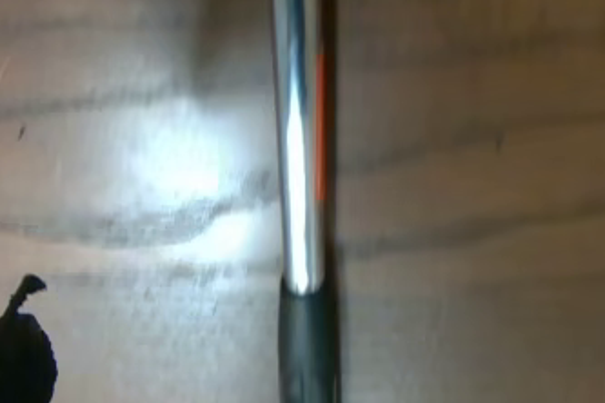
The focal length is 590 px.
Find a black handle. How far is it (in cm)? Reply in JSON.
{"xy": [307, 320], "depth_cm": 14.4}
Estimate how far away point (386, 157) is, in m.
0.131
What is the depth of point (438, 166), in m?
0.131
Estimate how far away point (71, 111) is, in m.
0.130
